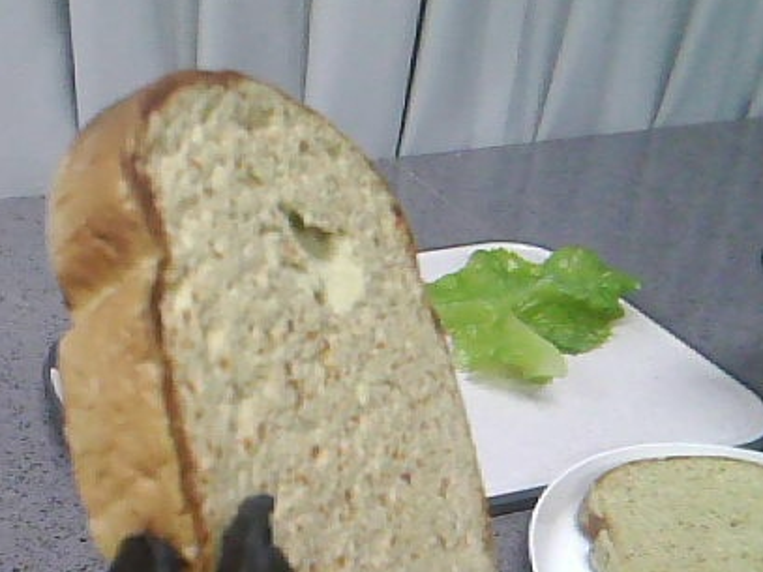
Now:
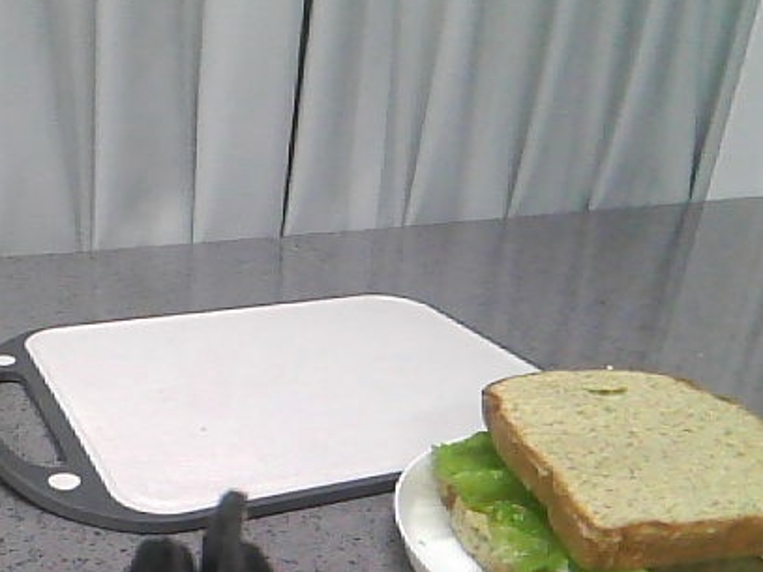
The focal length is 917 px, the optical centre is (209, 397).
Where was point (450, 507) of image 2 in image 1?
[592, 540]
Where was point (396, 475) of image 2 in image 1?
[536, 492]
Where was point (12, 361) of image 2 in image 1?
hidden
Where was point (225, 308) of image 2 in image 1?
hidden
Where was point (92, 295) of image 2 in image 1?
hidden
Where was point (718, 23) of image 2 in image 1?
out of view
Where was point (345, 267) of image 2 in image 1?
[468, 198]
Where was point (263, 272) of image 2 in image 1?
hidden
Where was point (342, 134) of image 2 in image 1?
[471, 39]
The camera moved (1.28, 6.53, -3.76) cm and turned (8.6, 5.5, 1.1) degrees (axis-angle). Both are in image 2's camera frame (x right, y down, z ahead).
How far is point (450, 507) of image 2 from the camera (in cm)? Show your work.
Match in image 1: (592, 540)
Lens distortion: small
With the camera's turn undone = (592, 540) rotated by (-8.6, -5.5, -1.1) degrees = (507, 671)
Shift in y = 671 - 507 = 164 px
Pixels from centre = 671 - 397 = 274 px
Depth = (focal length * move down - pixels from centre * move ahead) / shift = (917 * 6.53 - 274 * (-3.76)) / 164 = (5988.01 - (-1030.24)) / 164 = 7018.25 / 164 = 42.8 cm
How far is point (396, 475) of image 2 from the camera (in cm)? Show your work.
Match in image 1: (536, 492)
Lens distortion: small
With the camera's turn undone = (536, 492) rotated by (-8.6, -5.5, -1.1) degrees = (450, 624)
Shift in y = 624 - 475 = 149 px
Pixels from centre = 624 - 397 = 227 px
Depth = (focal length * move down - pixels from centre * move ahead) / shift = (917 * 6.53 - 227 * (-3.76)) / 149 = (5988.01 - (-853.52)) / 149 = 6841.53 / 149 = 45.9 cm
